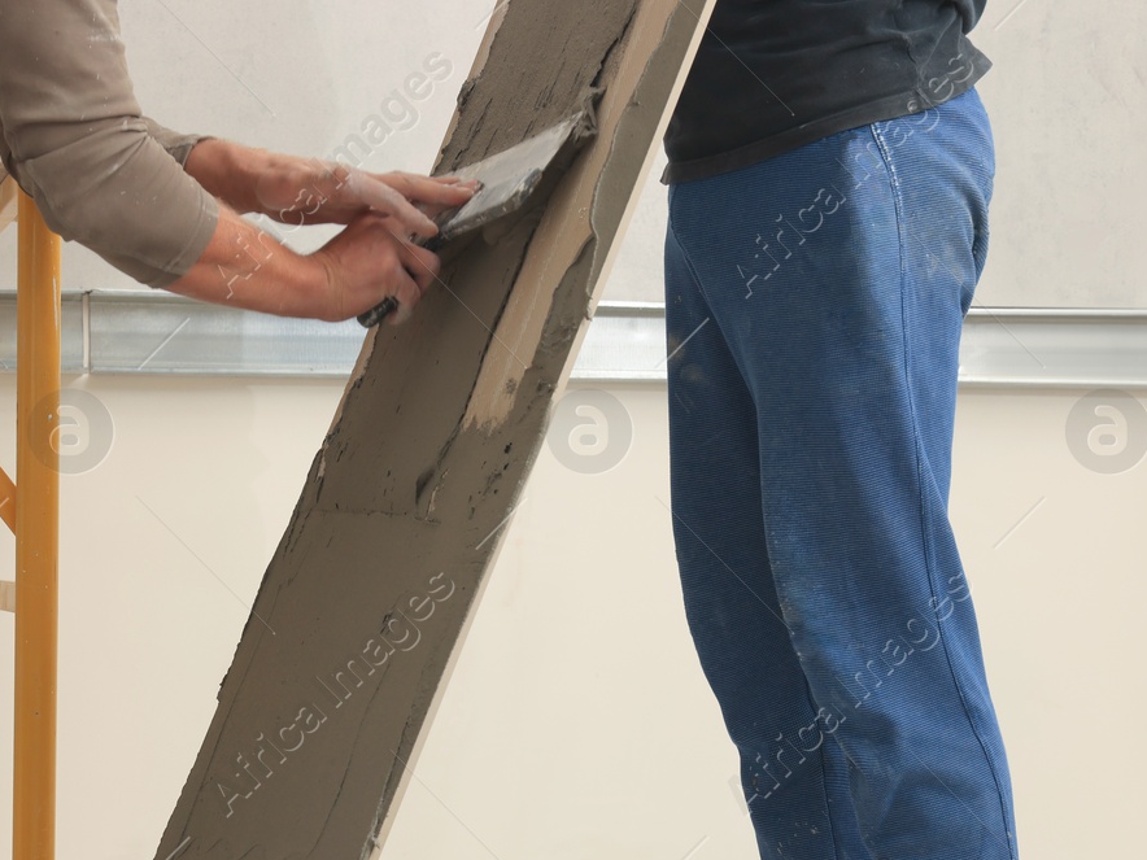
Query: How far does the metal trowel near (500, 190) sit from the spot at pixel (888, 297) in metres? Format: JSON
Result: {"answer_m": 0.35}
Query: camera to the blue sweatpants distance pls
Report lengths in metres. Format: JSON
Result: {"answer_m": 2.18}
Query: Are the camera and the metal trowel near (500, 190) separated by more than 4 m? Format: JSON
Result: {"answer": false}
